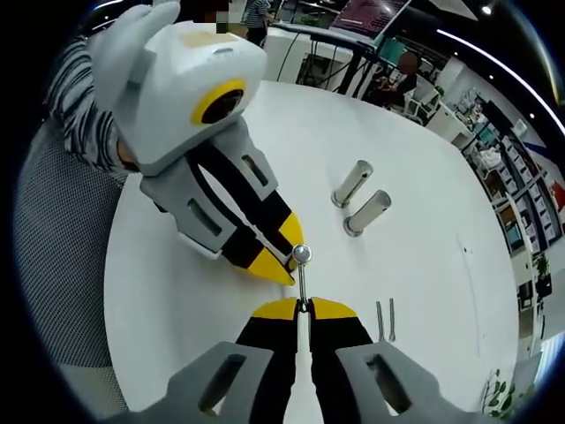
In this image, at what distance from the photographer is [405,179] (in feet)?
1.000

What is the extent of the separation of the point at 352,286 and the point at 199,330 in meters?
0.157

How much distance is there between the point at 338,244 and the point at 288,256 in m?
0.080

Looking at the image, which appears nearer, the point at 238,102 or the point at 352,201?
the point at 238,102

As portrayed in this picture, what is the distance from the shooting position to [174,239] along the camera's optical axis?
15.8cm

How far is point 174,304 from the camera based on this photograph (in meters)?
0.130

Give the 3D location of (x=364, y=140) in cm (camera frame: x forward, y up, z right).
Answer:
(33.0, 14.8, 13.8)

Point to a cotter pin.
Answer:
[302,283]

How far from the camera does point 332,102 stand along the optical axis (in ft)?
1.278

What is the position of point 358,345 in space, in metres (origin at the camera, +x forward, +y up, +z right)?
(0.057, -0.051, 0.025)

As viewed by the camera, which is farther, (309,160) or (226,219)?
(309,160)

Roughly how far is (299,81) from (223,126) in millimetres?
2290

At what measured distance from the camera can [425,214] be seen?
10.78 inches

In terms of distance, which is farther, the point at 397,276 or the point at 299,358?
the point at 397,276

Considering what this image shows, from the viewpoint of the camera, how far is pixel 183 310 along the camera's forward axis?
0.426 feet

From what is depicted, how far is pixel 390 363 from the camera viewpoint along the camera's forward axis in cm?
4.2

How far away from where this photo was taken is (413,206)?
274 mm
